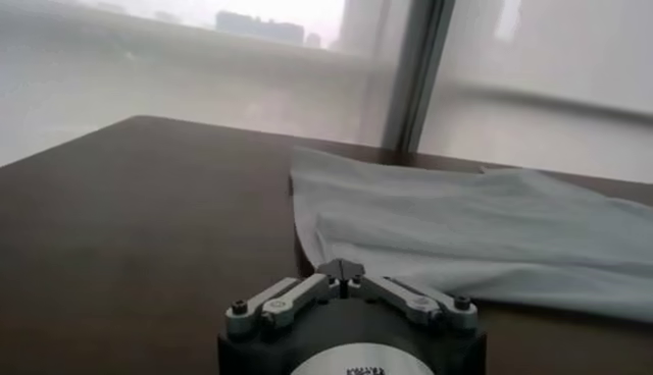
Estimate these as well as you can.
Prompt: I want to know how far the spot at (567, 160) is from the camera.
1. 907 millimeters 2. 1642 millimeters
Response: 1. 907 millimeters

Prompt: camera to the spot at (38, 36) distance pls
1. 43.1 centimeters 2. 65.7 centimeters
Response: 2. 65.7 centimeters

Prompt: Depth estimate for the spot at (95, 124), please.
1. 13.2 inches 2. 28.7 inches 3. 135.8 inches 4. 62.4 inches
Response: 2. 28.7 inches

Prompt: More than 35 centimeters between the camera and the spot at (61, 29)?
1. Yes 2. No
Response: 1. Yes

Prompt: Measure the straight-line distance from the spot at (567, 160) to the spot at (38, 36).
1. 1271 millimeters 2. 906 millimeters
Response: 1. 1271 millimeters

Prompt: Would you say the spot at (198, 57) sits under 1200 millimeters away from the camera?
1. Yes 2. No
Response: 1. Yes

